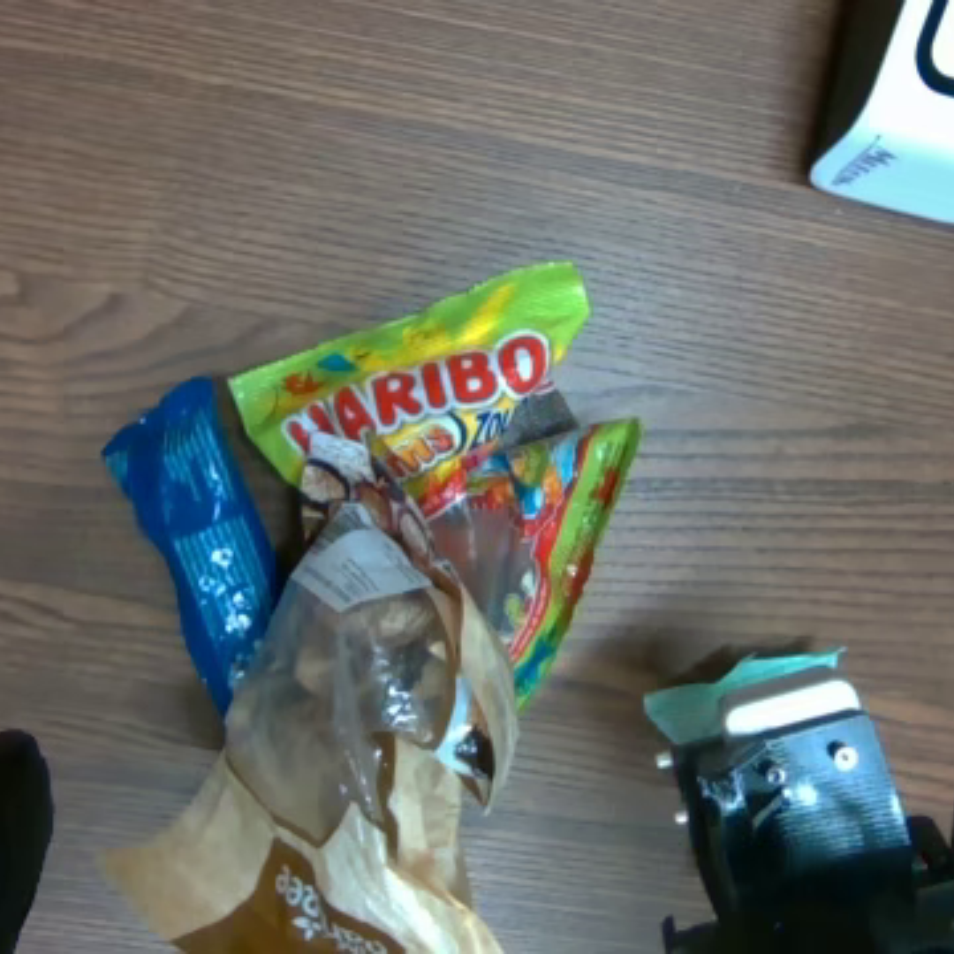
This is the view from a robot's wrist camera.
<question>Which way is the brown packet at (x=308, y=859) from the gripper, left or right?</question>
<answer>left</answer>
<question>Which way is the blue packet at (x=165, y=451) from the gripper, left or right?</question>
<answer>left</answer>
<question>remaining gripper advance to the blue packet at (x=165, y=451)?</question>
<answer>20.7cm</answer>
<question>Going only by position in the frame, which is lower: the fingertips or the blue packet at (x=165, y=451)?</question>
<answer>the fingertips</answer>
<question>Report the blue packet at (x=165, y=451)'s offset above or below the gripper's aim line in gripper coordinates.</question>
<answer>down: 5.3cm</answer>
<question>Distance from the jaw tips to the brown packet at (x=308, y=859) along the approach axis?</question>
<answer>12.2cm</answer>
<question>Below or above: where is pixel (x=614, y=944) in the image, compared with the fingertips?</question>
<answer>below</answer>
